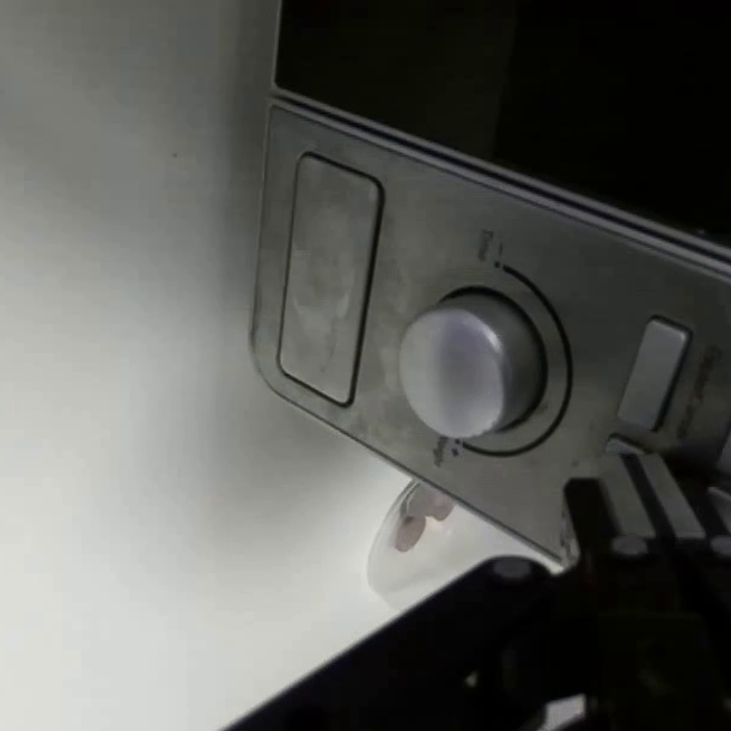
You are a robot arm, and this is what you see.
the lower-row button z distance from camera - 16.7 centimeters
the round knob range from camera - 17.2 centimeters
the round knob width, estimated - 3.0 centimeters
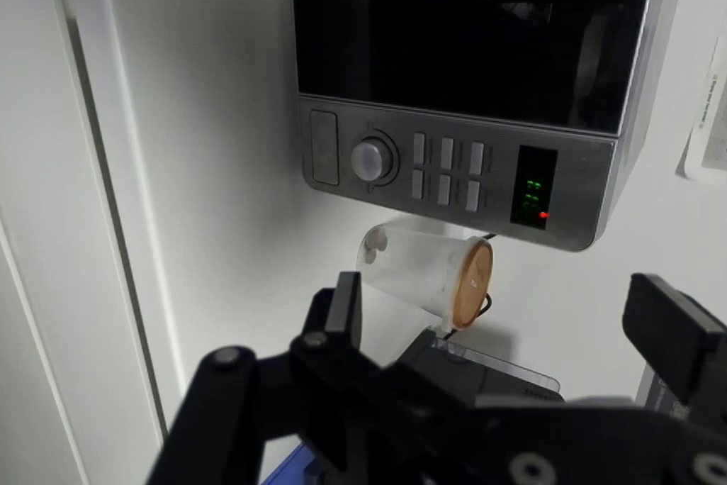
the orange lid z distance from camera - 52.5 centimeters
the round knob range from camera - 35.8 centimeters
